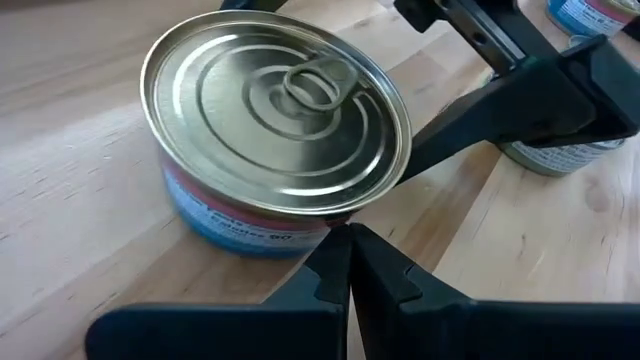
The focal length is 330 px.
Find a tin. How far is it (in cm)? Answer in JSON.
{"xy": [276, 113], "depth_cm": 9.8}
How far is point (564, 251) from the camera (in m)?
0.172
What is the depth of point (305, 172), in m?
0.092
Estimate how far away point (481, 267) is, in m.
0.148
